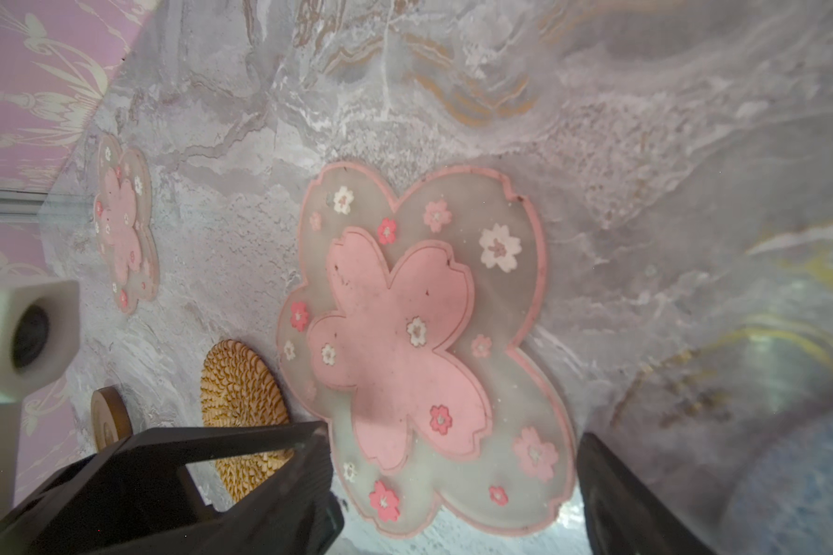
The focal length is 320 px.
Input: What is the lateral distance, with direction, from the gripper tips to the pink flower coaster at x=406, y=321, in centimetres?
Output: Left: 1.8 cm.
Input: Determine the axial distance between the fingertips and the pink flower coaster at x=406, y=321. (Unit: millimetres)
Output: ~44 mm.
